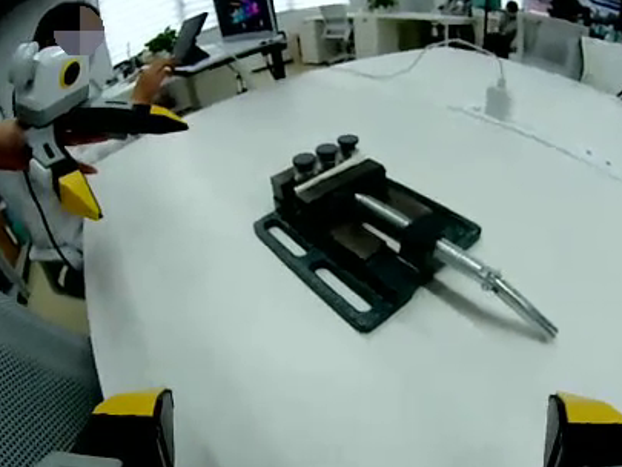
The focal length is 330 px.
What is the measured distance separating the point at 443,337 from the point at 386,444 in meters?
0.08

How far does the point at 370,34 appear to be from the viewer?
3.33 m

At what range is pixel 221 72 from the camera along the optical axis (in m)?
2.73

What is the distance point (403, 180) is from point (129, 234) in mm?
314

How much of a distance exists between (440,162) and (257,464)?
1.125ft

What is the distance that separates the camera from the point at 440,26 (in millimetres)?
3412

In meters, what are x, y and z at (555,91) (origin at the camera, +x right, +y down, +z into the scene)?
(0.567, -0.350, 0.560)

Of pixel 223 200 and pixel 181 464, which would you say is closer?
pixel 181 464

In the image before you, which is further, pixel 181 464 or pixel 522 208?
pixel 522 208

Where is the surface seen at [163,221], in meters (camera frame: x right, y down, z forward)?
(-0.168, -0.014, 0.343)

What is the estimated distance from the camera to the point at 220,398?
179 mm

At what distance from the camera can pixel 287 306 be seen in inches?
8.96

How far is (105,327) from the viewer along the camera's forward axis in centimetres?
23.7

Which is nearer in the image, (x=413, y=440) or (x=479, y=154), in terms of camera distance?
(x=413, y=440)

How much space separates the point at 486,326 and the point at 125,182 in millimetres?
518

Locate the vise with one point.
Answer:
(366,241)

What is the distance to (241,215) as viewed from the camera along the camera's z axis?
325 mm

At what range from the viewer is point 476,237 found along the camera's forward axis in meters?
0.24
